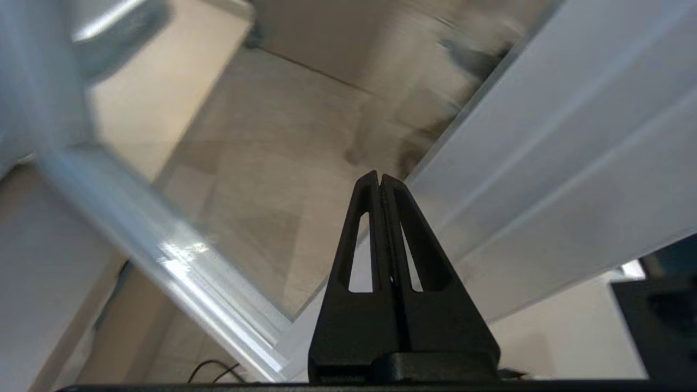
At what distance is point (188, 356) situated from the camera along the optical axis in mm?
1124

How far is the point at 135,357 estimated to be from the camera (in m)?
0.746

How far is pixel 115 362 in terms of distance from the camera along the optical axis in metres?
0.716

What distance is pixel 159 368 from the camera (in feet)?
3.483

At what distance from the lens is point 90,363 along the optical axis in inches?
27.19

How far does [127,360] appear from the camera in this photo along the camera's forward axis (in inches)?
28.62

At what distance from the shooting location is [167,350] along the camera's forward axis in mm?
1098

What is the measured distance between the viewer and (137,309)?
78.5 centimetres

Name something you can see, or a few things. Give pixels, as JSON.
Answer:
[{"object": "pale grey-framed glass door", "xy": [544, 163]}]
